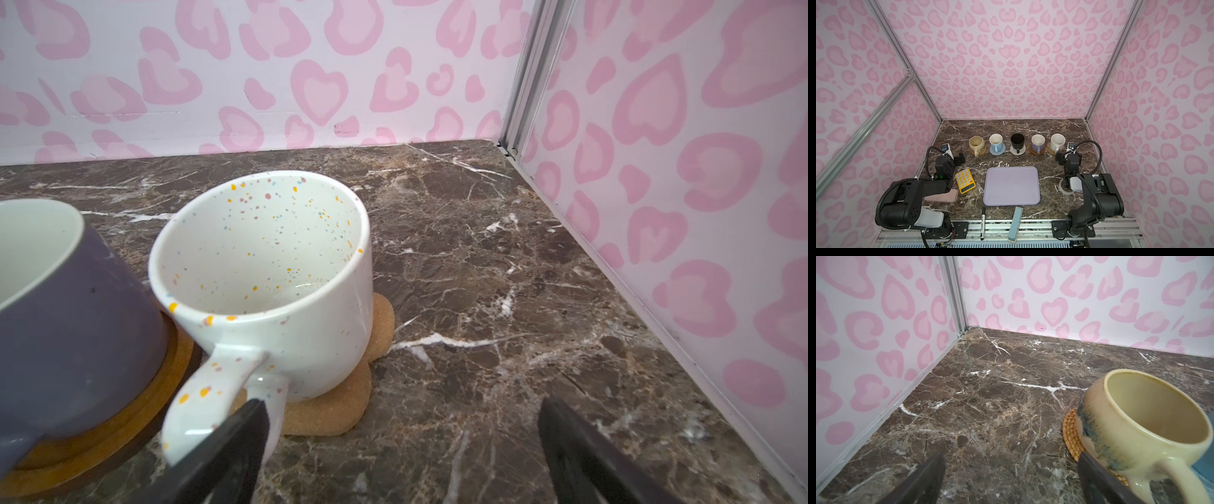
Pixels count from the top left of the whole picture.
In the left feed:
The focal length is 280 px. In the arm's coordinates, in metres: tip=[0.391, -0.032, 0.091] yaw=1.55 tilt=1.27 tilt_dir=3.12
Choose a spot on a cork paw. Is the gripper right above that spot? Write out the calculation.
Cork paw: at (333, 406)
Spot straight below the gripper: (396, 470)
Offset right in the image ≈ -0.038 m
Offset up in the image ≈ 0.028 m
Image right, in the arm's axes = (cos(yaw), sin(yaw)) = (cos(1.55), sin(1.55)) = (0.021, 1.000)
Image up, in the arm's axes = (-sin(yaw), cos(yaw)) = (-1.000, 0.021)
Move = offset right * image right + offset up * image up = -0.038 * (0.021, 1.000) + 0.028 * (-1.000, 0.021) = (-0.029, -0.037) m
Target = tip + move = (0.391, -0.032) + (-0.029, -0.037) = (0.362, -0.069) m
Length of the move = sqrt((-0.029)^2 + (-0.037)^2) = 0.047 m
Lined up (within 0.02 m)? 0.047 >= 0.02, so no
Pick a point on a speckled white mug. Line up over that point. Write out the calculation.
Speckled white mug: at (271, 269)
Spot straight below the gripper: (396, 470)
Offset right in the image ≈ -0.082 m
Offset up in the image ≈ 0.092 m
Image right, in the arm's axes = (cos(yaw), sin(yaw)) = (cos(1.55), sin(1.55)) = (0.021, 1.000)
Image up, in the arm's axes = (-sin(yaw), cos(yaw)) = (-1.000, 0.021)
Move = offset right * image right + offset up * image up = -0.082 * (0.021, 1.000) + 0.092 * (-1.000, 0.021) = (-0.094, -0.080) m
Target = tip + move = (0.391, -0.032) + (-0.094, -0.080) = (0.297, -0.112) m
Length of the move = sqrt((-0.094)^2 + (-0.080)^2) = 0.123 m
Already lined up (within 0.02 m)? 0.123 >= 0.02, so no
